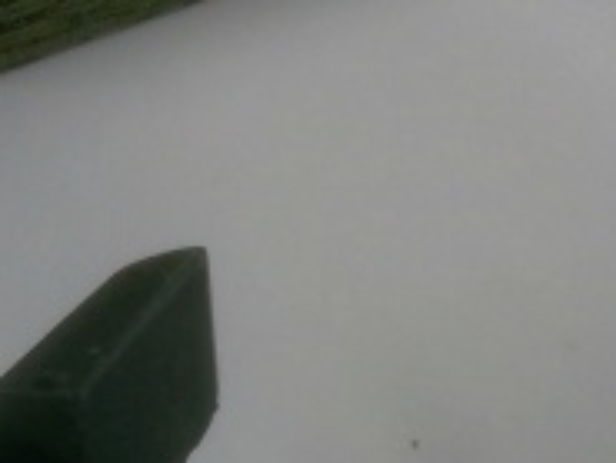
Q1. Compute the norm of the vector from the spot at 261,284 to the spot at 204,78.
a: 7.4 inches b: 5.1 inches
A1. b

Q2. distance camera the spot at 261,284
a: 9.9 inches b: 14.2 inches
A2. a

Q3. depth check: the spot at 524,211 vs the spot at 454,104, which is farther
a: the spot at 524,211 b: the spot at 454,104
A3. b

